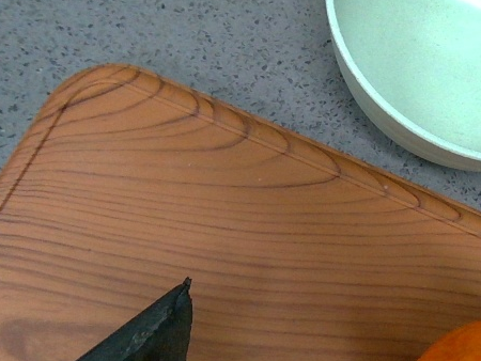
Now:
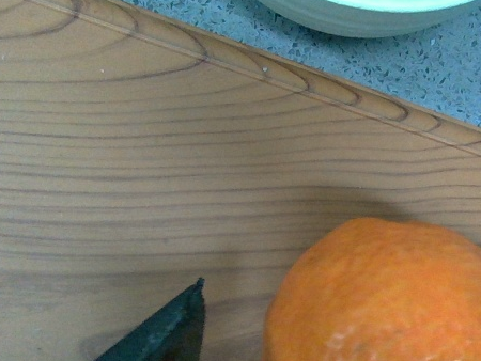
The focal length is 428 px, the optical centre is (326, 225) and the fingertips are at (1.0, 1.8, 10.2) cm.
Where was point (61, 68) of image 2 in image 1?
[230, 176]
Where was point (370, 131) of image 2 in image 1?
[469, 245]
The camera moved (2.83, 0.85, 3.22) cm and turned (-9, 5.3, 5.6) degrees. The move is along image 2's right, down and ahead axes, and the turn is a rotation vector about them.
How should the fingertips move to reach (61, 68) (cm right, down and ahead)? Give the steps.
Match in image 1: (230, 176)
Lens distortion: small
With the camera's turn undone = (230, 176) rotated by (9, -5.3, -5.6) degrees = (176, 116)
Disparity in x = 176 − 61 = 115 px
Pixels from centre = 176 − 326 = -150 px
Depth = (focal length × move right − pixels from centre × move ahead) / disparity = (428 × 2.83 − (-150) × 3.22) / 115 = (1211.24 − (-483)) / 115 = 1694.24 / 115 = 14.7 cm
Right of the camera = (x − centre x) × depth / focal length = (61 − 326) × 14.7 / 428 = -9.1 cm
Down from the camera = (y − centre y) × depth / focal length = (68 − 225) × 14.7 / 428 = -5.4 cm
Offset = (right, down, depth) − fingertips = (-9.1, -5.4, 14.7) − (1.0, 1.8, 10.2) = (-10.1, -7.2, 4.5) cm
Between the fingers? no
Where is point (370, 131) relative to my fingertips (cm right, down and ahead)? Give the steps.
Match in image 1: (469, 245)
Lens distortion: small
With the camera's turn undone = (469, 245) rotated by (9, -5.3, -5.6) degrees = (425, 166)
Disparity in x = 425 − 370 = 55 px
Pixels from centre = 425 − 326 = 99 px
Depth = (focal length × move right − pixels from centre × move ahead) / disparity = (428 × 2.83 − 99 × 3.22) / 55 = (1211.24 − 318.78) / 55 = 892.46 / 55 = 16.2 cm
Right of the camera = (x − centre x) × depth / focal length = (370 − 326) × 16.2 / 428 = 1.7 cm
Down from the camera = (y − centre y) × depth / focal length = (131 − 225) × 16.2 / 428 = -3.6 cm
Offset = (right, down, depth) − fingertips = (1.7, -3.6, 16.2) − (1.0, 1.8, 10.2) = (0.7, -5.4, 6.0) cm
Between the fingers? no
